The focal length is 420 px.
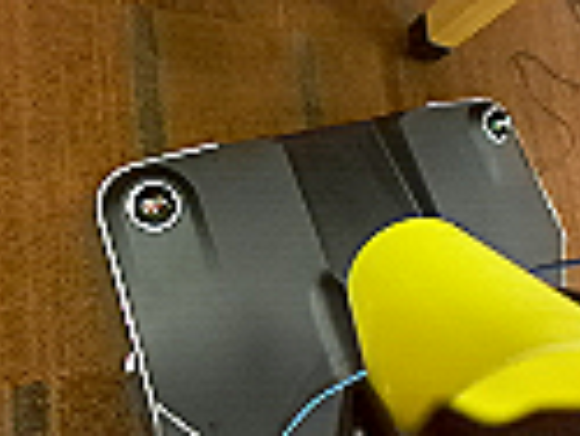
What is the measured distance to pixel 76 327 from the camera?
66.6 cm

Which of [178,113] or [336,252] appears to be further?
[178,113]

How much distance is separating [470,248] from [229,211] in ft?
1.169

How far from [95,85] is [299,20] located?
425 mm

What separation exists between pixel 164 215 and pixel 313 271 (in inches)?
6.80

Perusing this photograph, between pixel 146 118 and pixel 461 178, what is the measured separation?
53.6cm

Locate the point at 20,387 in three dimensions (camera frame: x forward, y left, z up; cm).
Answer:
(61.7, 38.5, -24.4)

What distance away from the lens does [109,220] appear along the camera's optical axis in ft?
1.420

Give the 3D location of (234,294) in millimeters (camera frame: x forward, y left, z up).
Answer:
(445, 58, -81)

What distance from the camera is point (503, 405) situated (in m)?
0.083

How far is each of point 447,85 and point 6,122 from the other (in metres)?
0.930

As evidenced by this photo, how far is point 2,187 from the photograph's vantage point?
66.5cm

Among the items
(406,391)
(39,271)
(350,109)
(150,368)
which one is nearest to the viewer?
(406,391)

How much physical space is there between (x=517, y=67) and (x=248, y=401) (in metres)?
1.147

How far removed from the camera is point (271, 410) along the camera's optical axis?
0.422 meters

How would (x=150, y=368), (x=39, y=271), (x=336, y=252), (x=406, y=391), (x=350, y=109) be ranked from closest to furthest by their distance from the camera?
(x=406, y=391) < (x=150, y=368) < (x=336, y=252) < (x=39, y=271) < (x=350, y=109)

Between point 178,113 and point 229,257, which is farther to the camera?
point 178,113

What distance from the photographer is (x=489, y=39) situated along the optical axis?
43.56 inches

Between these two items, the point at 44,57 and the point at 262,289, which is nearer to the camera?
the point at 262,289

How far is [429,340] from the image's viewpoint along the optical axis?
101 mm

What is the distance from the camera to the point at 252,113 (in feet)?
2.715

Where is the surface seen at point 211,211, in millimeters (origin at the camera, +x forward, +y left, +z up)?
(462, 85, 8)

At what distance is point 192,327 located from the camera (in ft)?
1.395
